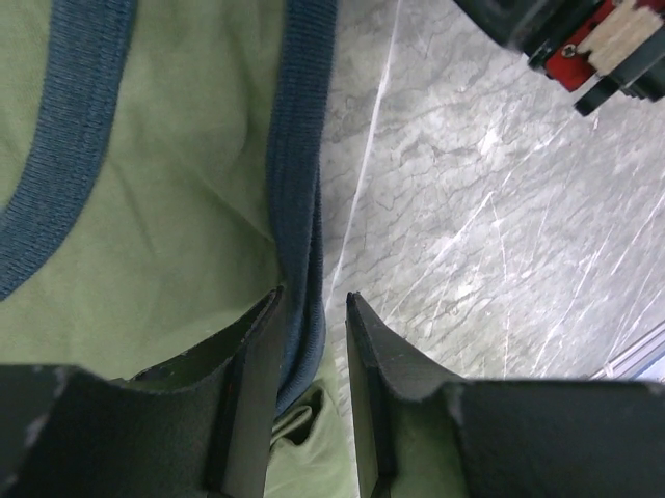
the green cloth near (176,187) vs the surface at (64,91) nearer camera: the surface at (64,91)
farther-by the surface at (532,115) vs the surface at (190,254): 0.058 m
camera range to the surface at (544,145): 0.216 m
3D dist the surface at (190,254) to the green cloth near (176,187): 0.025 m
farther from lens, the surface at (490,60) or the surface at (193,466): the surface at (490,60)
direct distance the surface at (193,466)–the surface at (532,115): 0.211 m
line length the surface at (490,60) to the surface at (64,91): 0.159 m
